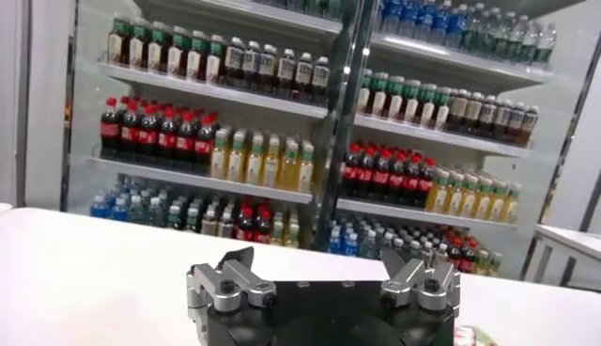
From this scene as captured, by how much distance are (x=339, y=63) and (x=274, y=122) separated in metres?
0.470

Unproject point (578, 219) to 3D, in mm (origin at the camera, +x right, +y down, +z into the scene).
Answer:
(1969, 309, 2181)

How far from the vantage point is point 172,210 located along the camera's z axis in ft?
4.127

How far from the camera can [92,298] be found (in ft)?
1.186

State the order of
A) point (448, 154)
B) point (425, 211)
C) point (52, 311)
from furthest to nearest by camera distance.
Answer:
point (448, 154)
point (425, 211)
point (52, 311)

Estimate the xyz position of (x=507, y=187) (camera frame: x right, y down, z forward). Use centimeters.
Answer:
(94.7, 5.3, 141.9)

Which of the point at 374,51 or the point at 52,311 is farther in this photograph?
the point at 374,51

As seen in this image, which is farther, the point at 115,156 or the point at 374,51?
the point at 374,51

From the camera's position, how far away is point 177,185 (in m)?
1.466

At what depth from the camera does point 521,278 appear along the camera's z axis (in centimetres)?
138.6

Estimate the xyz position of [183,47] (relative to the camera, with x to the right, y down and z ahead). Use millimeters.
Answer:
(-467, -499, 1193)

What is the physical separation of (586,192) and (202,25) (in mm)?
2685

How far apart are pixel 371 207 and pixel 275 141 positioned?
0.498 metres

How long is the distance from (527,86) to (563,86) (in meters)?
0.183

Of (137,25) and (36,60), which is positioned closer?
(137,25)

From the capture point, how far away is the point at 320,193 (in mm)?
1231

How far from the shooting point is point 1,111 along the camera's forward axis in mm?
1638

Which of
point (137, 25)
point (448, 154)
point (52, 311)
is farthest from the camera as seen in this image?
point (448, 154)

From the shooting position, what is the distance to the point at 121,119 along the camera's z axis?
3.897ft

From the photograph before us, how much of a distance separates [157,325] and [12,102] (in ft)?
6.537

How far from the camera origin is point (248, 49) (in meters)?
1.227

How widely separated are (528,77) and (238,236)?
4.880 feet

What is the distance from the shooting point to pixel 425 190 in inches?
54.55
